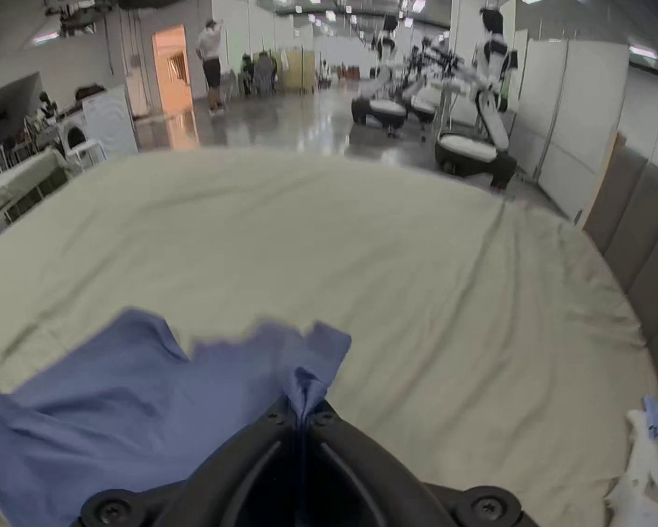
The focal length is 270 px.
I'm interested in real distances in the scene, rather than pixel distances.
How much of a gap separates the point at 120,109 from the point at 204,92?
4.935 meters

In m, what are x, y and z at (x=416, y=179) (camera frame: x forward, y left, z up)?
(0.695, -0.243, 0.232)

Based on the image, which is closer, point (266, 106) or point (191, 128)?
point (191, 128)

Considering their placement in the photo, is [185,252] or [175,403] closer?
[175,403]

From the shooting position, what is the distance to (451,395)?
0.248 m

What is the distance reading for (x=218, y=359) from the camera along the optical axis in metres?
0.217

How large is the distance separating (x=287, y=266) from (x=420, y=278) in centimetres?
19.7

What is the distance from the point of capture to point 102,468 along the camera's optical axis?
0.111m

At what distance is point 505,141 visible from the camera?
1.833m

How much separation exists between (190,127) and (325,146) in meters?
2.575

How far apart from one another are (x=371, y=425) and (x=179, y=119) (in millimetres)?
5877

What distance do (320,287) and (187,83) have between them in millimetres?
8278

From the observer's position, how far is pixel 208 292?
33.0 centimetres

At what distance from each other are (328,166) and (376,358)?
1.866ft

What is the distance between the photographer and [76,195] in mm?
601

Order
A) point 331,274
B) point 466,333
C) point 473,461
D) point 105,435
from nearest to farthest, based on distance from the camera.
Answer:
1. point 105,435
2. point 473,461
3. point 466,333
4. point 331,274

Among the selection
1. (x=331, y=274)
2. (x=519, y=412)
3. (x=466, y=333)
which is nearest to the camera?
(x=519, y=412)

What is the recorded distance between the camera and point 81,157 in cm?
145.5

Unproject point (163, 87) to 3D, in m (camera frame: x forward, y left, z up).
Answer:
(5.412, 4.346, 5.061)

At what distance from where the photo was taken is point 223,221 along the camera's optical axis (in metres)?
0.463

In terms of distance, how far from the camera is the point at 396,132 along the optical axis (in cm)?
298.9

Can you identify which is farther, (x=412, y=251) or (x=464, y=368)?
(x=412, y=251)

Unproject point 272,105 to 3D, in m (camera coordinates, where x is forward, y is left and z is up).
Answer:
(4.880, 1.075, 3.308)
